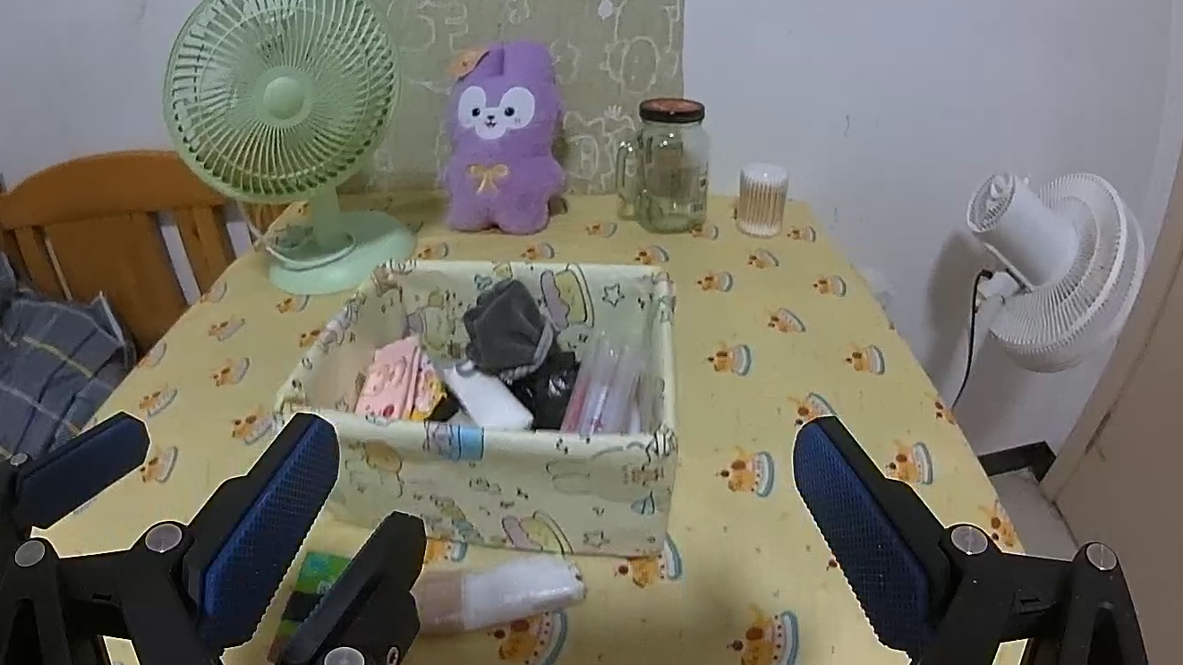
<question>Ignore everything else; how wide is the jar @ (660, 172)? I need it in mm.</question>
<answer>104</answer>
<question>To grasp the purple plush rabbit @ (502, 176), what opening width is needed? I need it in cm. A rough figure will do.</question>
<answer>12</answer>
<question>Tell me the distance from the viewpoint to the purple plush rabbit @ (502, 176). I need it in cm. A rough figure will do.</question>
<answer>60</answer>
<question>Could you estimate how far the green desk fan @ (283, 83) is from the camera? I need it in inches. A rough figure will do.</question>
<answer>15</answer>
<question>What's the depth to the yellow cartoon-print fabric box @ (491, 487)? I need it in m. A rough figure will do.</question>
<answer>0.24</answer>
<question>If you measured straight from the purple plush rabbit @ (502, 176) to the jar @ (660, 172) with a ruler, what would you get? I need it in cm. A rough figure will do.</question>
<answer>17</answer>
